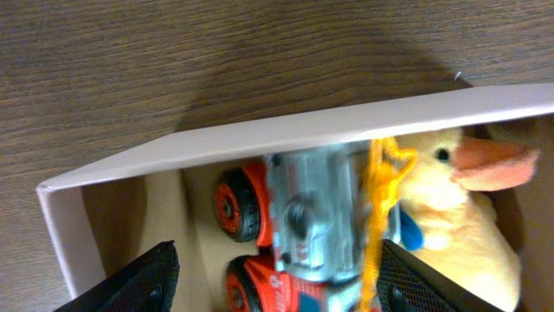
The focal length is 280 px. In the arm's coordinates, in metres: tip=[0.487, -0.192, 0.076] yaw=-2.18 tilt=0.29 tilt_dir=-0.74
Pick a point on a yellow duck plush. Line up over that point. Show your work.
Yellow duck plush: at (464, 164)
Where the gripper would land: (271, 188)
Error right in the image ≈ 0.087 m
Error up in the image ≈ 0.025 m
Image right, in the arm's axes = (cos(yaw), sin(yaw)) = (cos(-2.18), sin(-2.18)) = (-0.572, -0.820)
Image up, in the arm's axes = (-sin(yaw), cos(yaw)) = (0.820, -0.572)
Move = error right × image right + error up × image up = 0.087 × (-0.572, -0.820) + 0.025 × (0.820, -0.572) = (-0.029, -0.086) m
Target = tip + move = (0.487, -0.192) + (-0.029, -0.086) = (0.458, -0.278) m
Length of the move = √((-0.029)² + (-0.086)²) = 0.091 m
Lined up to begin with (within 0.02 m)? 0.091 ≥ 0.02, so no
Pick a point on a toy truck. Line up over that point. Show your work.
Toy truck: at (310, 176)
Where the gripper would land: (271, 188)
Error right in the image ≈ 0.014 m
Error up in the image ≈ 0.024 m
Image right, in the arm's axes = (cos(yaw), sin(yaw)) = (cos(-2.18), sin(-2.18)) = (-0.572, -0.820)
Image up, in the arm's axes = (-sin(yaw), cos(yaw)) = (0.820, -0.572)
Move = error right × image right + error up × image up = 0.014 × (-0.572, -0.820) + 0.024 × (0.820, -0.572) = (0.012, -0.025) m
Target = tip + move = (0.487, -0.192) + (0.012, -0.025) = (0.499, -0.217) m
Length of the move = √(0.012² + (-0.025)²) = 0.028 m
Lined up to begin with (within 0.02 m)? 0.028 ≥ 0.02, so no
